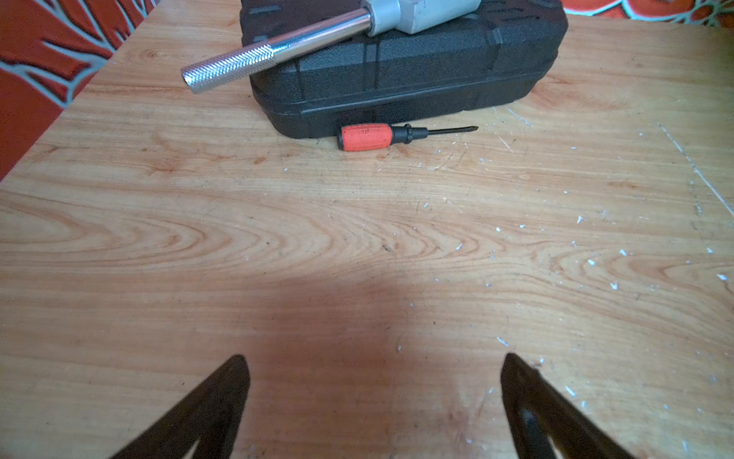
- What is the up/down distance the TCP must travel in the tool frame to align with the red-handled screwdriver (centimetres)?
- 5.2 centimeters up
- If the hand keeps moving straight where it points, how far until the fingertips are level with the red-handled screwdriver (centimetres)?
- About 14.3 centimeters
